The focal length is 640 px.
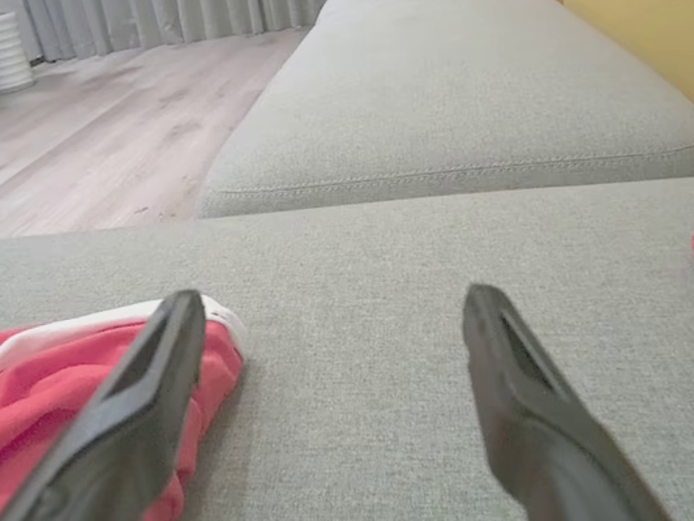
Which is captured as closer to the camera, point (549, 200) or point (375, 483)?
point (375, 483)

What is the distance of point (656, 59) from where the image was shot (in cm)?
87.0

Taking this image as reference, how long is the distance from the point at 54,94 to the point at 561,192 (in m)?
3.057

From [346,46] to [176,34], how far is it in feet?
10.229

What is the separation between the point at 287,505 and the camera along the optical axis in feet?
0.771

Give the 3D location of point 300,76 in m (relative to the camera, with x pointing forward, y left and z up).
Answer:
(0.943, 0.069, 0.271)

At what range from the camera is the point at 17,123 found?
259.5cm

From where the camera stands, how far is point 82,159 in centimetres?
198.6

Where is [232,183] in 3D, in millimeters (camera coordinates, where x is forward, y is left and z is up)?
(669, 120, 81)

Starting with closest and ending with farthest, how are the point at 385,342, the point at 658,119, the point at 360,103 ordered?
the point at 385,342 < the point at 658,119 < the point at 360,103

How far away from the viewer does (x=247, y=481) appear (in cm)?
24.7

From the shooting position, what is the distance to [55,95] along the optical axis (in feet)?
9.795

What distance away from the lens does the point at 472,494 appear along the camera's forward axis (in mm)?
231

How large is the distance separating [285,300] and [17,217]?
4.979 ft

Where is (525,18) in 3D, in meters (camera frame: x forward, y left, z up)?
(1.052, -0.289, 0.393)

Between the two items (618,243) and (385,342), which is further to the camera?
(618,243)

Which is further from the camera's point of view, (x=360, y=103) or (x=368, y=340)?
(x=360, y=103)

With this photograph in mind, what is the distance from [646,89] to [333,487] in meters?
0.625

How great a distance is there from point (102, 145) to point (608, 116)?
181.4 centimetres

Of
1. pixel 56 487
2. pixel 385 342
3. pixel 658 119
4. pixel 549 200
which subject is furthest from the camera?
pixel 658 119

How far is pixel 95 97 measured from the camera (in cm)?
279.8

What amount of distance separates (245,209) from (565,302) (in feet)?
1.326

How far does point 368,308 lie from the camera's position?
0.335 m
